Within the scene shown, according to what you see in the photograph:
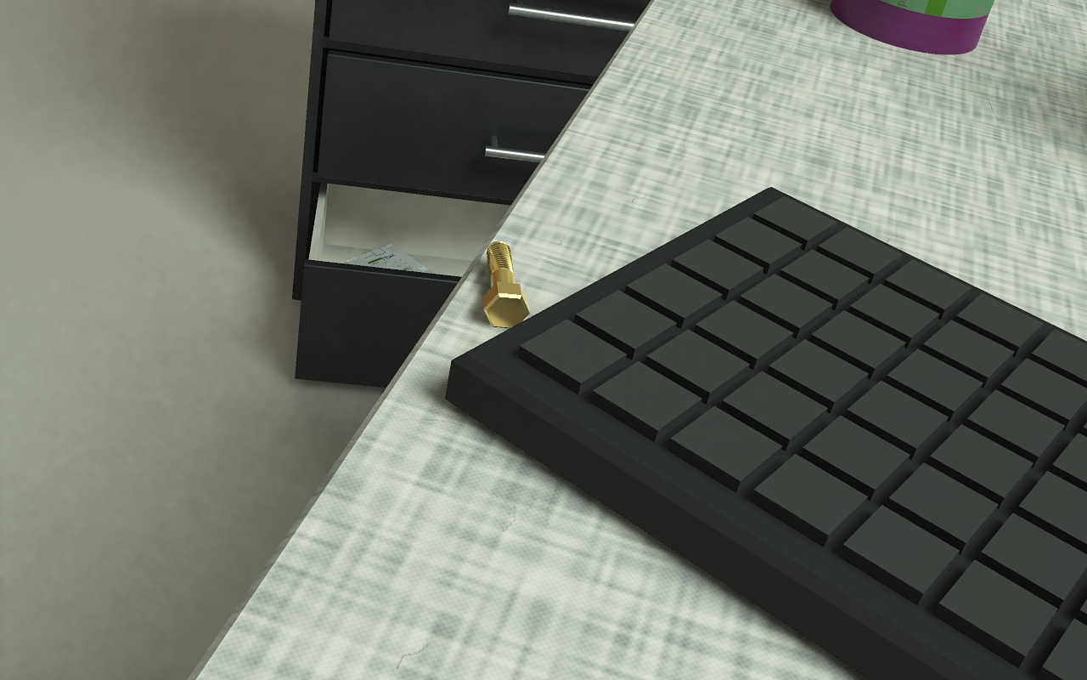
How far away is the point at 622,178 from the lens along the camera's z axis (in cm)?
37.5

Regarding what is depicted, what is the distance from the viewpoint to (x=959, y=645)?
0.728 ft

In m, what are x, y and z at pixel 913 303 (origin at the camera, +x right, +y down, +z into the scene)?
(0.088, -0.009, 0.310)

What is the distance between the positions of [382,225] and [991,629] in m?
1.413

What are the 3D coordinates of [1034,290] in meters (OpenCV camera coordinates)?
(0.136, -0.014, 0.363)

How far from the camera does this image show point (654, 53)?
18.07 inches

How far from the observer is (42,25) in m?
2.008

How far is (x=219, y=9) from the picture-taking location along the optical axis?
7.144ft

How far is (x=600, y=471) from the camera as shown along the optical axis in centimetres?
25.2

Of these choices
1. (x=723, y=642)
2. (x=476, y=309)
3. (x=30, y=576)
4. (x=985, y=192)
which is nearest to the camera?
(x=723, y=642)

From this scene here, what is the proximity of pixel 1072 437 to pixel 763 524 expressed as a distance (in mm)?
85

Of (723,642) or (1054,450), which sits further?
(1054,450)

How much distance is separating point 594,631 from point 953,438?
0.089 metres

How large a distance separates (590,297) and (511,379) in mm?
39

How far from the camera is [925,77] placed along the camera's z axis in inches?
19.17

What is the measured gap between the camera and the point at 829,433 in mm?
260

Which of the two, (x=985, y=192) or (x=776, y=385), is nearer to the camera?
(x=776, y=385)

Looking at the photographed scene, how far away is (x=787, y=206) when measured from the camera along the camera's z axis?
341 millimetres

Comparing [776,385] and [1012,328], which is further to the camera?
[1012,328]

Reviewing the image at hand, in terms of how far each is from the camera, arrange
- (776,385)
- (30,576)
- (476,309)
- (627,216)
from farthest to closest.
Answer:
(30,576) → (627,216) → (476,309) → (776,385)

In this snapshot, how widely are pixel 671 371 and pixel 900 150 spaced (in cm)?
19.4

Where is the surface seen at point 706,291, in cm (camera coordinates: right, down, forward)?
(3.7, -1.1, 29.8)

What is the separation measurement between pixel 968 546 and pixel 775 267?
9.5 centimetres
